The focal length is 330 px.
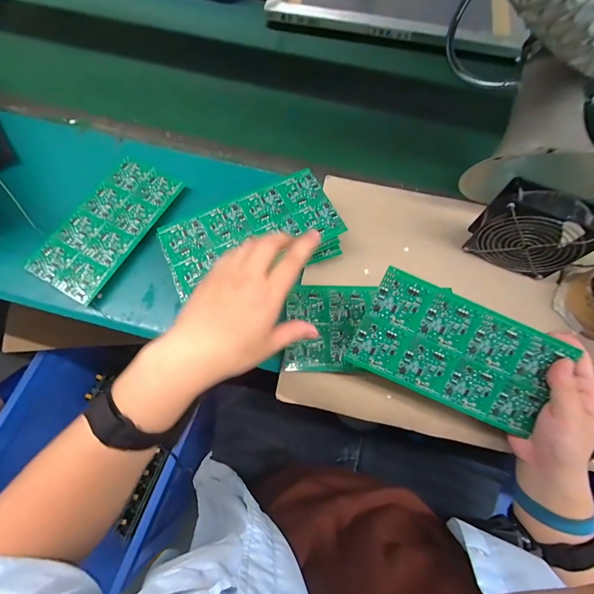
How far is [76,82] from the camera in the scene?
0.616 meters

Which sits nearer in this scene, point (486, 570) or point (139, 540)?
point (486, 570)

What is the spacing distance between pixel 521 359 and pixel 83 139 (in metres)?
0.690

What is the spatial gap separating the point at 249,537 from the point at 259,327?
6.51 inches

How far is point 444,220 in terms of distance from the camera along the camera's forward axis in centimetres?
48.9

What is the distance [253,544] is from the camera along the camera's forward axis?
254 millimetres

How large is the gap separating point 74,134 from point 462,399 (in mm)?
686

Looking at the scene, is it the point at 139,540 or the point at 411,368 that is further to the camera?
the point at 139,540

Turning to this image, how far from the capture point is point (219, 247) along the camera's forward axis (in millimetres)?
425

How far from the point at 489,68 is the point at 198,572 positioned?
0.812 metres

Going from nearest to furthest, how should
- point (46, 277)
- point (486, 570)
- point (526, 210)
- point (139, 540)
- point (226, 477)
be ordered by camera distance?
point (486, 570), point (526, 210), point (46, 277), point (226, 477), point (139, 540)

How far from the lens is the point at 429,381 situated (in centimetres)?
36.4

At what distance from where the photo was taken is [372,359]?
14.42 inches

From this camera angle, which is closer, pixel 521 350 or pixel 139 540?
pixel 521 350

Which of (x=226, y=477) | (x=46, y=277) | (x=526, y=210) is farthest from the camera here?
(x=226, y=477)

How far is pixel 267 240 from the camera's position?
1.072ft

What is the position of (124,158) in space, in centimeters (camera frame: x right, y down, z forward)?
(-26.6, -21.3, 51.4)

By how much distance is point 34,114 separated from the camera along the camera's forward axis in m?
0.560

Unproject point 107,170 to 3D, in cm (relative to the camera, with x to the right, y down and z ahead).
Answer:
(-28.9, -19.3, 50.8)

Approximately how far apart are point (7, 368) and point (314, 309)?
4.519 ft

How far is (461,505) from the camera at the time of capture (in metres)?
0.515

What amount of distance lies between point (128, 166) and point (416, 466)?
0.651 meters

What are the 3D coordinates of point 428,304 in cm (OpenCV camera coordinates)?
(13.8, 0.7, 35.0)
